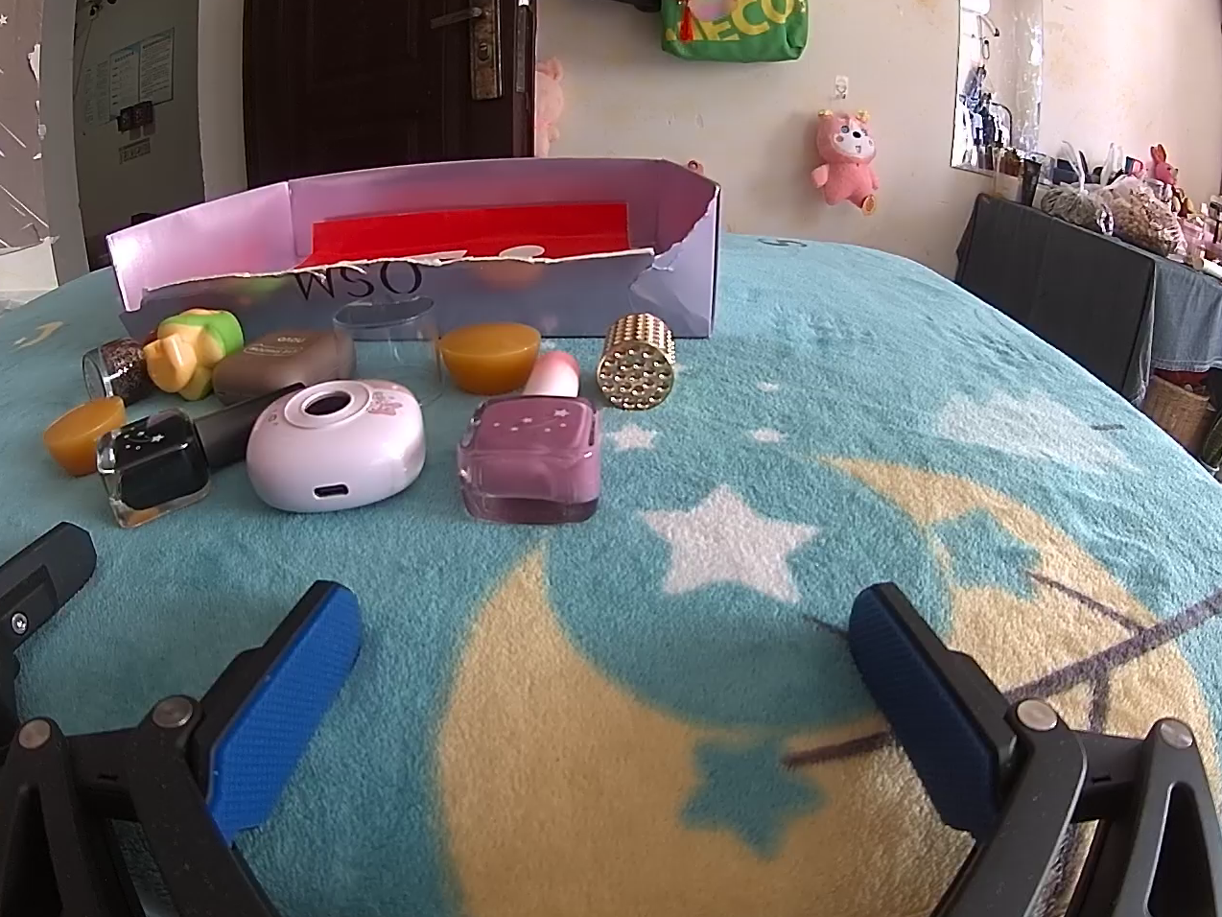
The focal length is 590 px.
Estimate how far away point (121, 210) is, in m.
3.08
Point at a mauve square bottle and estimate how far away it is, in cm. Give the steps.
Pixel: (529, 459)
Edge pixels: (458, 459), (599, 459)
Size in the image = 599 − 458 = 141 px
Real size ≈ 3.4 cm
Depth = focal length × real size ÷ size in the image = 590 × 3.4 ÷ 141 = 14.2 cm
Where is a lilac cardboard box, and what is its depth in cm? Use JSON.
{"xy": [681, 275], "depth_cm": 23.6}
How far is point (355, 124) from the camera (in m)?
1.04
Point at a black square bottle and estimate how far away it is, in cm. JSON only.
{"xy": [158, 469], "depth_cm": 13.0}
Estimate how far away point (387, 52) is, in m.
0.94
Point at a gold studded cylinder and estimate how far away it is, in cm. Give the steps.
Pixel: (638, 362)
Edge pixels: (599, 362), (675, 362)
Size in the image = 675 − 599 = 76 px
Real size ≈ 2.5 cm
Depth = focal length × real size ÷ size in the image = 590 × 2.5 ÷ 76 = 19.4 cm
